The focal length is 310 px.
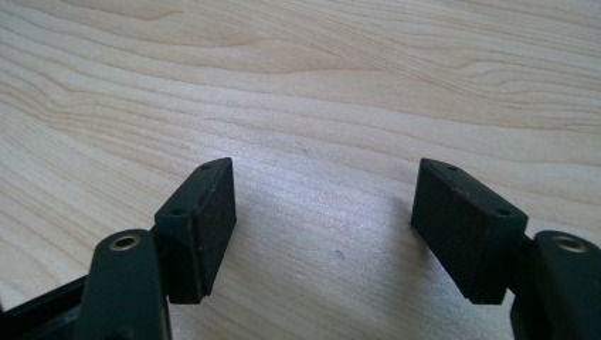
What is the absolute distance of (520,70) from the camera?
139 millimetres

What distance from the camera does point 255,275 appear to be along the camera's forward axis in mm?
96

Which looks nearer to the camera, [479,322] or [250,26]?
[479,322]

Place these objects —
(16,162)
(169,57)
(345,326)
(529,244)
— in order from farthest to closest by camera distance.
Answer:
(169,57) > (16,162) > (345,326) > (529,244)

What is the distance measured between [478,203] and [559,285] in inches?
0.82

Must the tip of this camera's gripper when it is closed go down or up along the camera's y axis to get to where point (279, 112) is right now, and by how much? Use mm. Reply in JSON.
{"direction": "up", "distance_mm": 32}

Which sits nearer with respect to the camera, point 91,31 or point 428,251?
point 428,251

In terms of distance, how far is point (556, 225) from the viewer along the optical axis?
0.104 m

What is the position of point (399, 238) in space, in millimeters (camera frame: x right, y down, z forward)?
(33, 22, 101)

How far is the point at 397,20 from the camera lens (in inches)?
6.11

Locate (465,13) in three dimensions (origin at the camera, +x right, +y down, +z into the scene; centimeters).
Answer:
(8.6, -8.2, 15.8)

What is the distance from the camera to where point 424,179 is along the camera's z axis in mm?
87

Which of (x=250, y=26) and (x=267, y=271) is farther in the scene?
(x=250, y=26)

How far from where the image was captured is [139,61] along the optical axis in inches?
5.56

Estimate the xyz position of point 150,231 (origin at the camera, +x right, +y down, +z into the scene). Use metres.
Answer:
(-0.030, 0.012, 0.062)

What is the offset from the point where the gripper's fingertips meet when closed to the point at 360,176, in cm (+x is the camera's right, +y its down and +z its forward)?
(1.3, -0.6, 0.0)

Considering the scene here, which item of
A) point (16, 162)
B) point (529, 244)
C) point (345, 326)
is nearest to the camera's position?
point (529, 244)

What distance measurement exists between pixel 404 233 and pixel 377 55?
0.085 m

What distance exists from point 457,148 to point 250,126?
8.1 cm

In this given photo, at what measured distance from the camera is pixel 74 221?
0.343ft

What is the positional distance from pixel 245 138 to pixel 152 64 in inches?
2.45

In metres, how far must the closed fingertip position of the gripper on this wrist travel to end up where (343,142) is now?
0.022

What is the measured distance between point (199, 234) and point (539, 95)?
0.488 feet

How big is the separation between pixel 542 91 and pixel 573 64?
2.6 cm

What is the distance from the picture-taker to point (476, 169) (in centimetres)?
11.4

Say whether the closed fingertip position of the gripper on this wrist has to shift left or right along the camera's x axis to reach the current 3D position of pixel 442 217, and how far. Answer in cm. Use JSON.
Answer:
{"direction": "right", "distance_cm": 2.8}

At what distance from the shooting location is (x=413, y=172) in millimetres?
113
